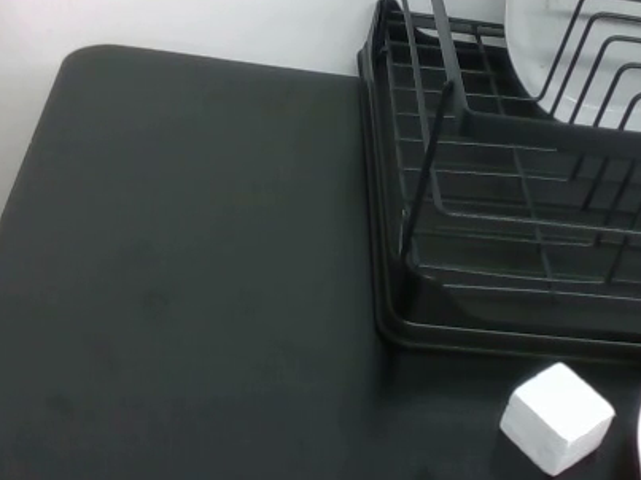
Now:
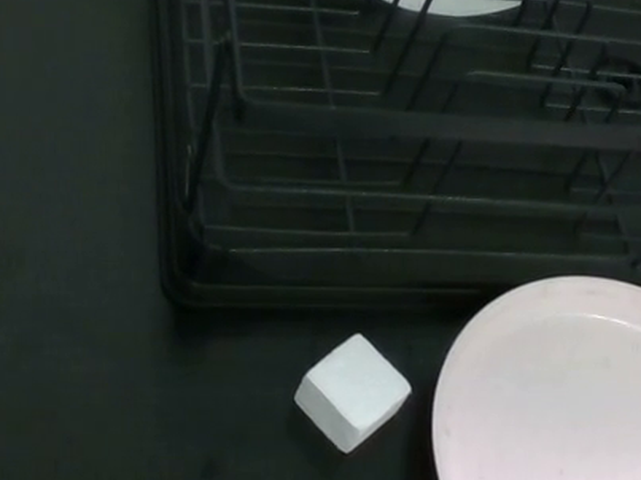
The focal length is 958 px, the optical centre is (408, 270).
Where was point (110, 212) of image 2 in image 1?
[331, 272]
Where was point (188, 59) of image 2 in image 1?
[399, 154]
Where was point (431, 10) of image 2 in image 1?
[607, 131]
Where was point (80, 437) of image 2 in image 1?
[308, 441]
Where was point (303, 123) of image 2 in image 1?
[518, 137]
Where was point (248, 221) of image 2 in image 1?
[452, 280]
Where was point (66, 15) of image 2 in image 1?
[293, 135]
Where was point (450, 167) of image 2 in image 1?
[634, 250]
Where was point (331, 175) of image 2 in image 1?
[524, 251]
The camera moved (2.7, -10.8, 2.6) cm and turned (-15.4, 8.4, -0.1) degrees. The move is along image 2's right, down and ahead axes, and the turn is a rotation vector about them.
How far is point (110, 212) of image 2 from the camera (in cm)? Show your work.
In image 1: (331, 272)
Lens distortion: small
Without the rotation = (331, 272) rotated by (15.4, -8.4, 0.1) degrees = (181, 4)
Shift in y = 4 - 212 = -208 px
Pixels from centre = 4 - 270 = -266 px
Depth = (focal length × move down - pixels from centre × move ahead) / shift = (958 × (-10.8) - (-266) × 2.6) / (-208) = (-10346.4 - (-691.6)) / (-208) = -9654.8 / (-208) = 46.4 cm
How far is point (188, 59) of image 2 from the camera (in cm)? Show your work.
In image 1: (399, 154)
Lens distortion: small
Without the rotation = (399, 154) rotated by (15.4, -8.4, 0.1) degrees = (251, -127)
Shift in y = -127 - 59 = -186 px
Pixels from centre = -127 - 270 = -397 px
Depth = (focal length × move down - pixels from centre × move ahead) / shift = (958 × (-10.8) - (-397) × 2.6) / (-186) = (-10346.4 - (-1032.2)) / (-186) = -9314.2 / (-186) = 50.1 cm
